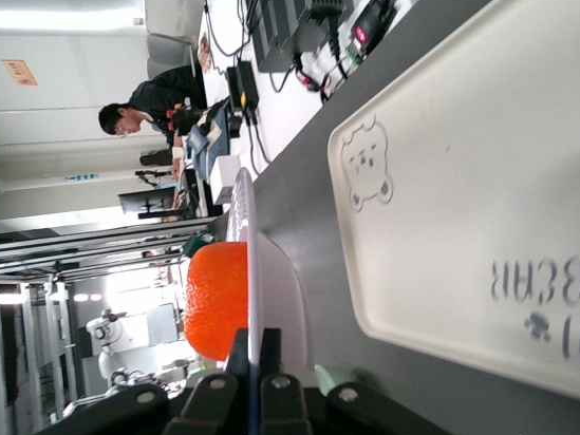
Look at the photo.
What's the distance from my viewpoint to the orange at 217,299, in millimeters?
about 196 millimeters
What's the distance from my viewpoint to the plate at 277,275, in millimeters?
about 182 millimeters
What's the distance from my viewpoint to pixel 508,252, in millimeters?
about 310 millimeters
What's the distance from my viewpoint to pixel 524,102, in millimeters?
about 282 millimeters
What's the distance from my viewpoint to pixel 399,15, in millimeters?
about 412 millimeters
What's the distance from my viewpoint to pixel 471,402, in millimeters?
about 369 millimeters
